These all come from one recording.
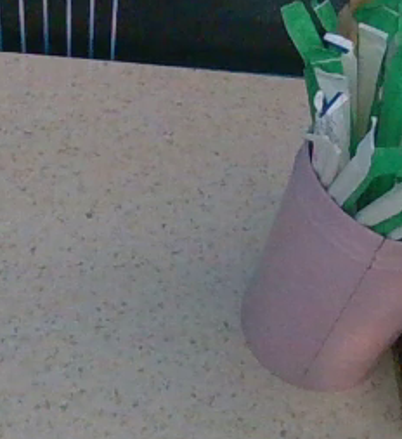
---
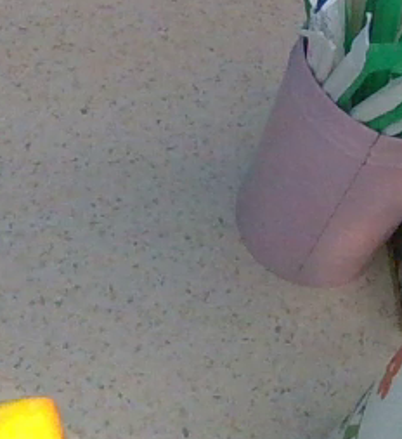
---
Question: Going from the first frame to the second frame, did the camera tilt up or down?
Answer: down

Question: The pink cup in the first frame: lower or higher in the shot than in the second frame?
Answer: lower

